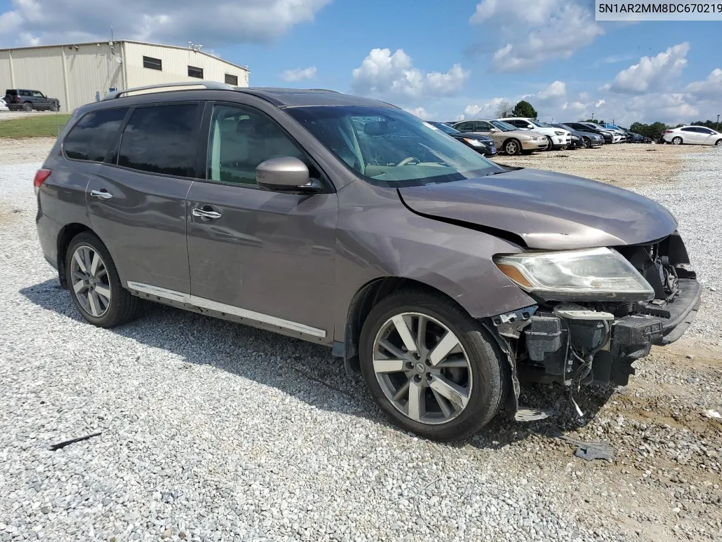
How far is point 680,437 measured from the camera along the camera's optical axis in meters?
3.27

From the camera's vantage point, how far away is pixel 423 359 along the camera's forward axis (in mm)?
3206

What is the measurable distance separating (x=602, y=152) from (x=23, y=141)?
26528 mm

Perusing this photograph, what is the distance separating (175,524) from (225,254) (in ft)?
5.80

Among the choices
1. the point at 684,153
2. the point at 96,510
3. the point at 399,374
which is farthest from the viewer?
the point at 684,153

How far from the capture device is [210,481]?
9.60 ft

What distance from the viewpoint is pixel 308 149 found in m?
3.57

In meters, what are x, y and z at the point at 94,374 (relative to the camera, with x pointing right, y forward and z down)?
(-1.88, 4.14, 0.73)

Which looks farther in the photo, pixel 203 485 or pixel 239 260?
pixel 239 260

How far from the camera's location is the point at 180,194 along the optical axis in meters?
4.10

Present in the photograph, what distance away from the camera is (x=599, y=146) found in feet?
112

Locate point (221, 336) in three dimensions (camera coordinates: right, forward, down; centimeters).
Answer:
(-114, 482, 54)

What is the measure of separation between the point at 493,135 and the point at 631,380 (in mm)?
22346

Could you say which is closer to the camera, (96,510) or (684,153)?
(96,510)

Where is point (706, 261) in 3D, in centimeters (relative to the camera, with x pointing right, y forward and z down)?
(412, 705, -11)

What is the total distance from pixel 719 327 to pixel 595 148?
30.6m

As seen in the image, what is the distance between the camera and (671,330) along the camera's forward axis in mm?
2999

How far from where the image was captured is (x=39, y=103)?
51.4 m

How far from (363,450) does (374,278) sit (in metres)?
0.94

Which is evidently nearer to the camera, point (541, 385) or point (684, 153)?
point (541, 385)

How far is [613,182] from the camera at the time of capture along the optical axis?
15.4 metres

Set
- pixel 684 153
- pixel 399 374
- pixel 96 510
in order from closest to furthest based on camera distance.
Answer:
1. pixel 96 510
2. pixel 399 374
3. pixel 684 153

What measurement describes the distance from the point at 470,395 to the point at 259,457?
117 cm
